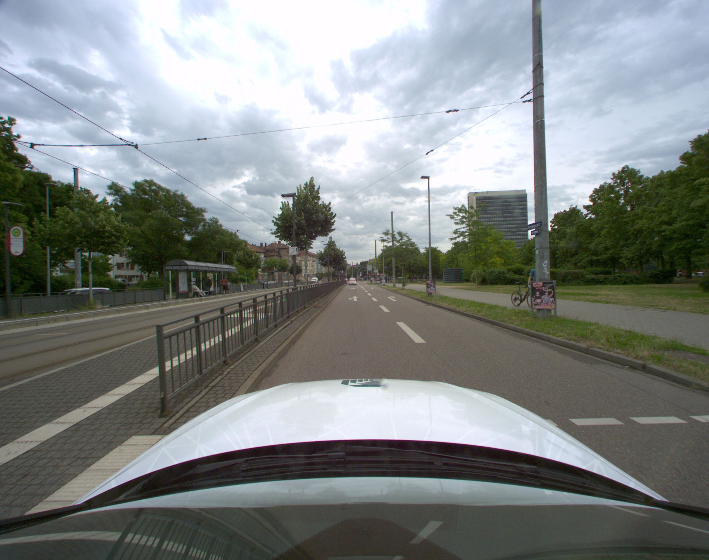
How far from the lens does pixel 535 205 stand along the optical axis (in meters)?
8.68

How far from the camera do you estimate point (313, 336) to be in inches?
264

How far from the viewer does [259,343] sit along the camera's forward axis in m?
5.50

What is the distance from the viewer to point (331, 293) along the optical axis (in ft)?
78.1

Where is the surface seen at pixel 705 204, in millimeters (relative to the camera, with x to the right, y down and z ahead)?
(20863, -4414, 16010)

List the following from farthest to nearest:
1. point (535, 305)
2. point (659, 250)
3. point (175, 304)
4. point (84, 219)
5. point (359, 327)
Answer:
point (659, 250)
point (175, 304)
point (84, 219)
point (535, 305)
point (359, 327)

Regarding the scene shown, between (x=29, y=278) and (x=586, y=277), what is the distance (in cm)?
4573

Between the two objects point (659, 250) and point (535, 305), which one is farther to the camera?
point (659, 250)

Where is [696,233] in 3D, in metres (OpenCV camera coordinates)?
(23.99, -3.18, 18.86)

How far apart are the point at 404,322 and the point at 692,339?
6359mm

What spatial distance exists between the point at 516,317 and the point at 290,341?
7.30 m

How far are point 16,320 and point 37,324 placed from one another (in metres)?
0.59

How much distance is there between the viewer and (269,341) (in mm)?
5718

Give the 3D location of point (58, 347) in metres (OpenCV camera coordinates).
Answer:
(-7.31, 1.66, 6.45)

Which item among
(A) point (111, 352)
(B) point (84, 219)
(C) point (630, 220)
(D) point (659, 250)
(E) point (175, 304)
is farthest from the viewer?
(C) point (630, 220)

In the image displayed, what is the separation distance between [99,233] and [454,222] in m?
26.8

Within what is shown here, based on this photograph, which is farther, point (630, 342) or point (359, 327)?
point (359, 327)

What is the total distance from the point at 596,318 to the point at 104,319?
18593 millimetres

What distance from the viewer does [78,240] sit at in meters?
12.4

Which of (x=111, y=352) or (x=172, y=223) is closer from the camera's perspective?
(x=111, y=352)

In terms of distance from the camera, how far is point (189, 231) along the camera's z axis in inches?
1343

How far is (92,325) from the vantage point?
9.79m

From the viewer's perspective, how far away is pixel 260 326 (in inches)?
274
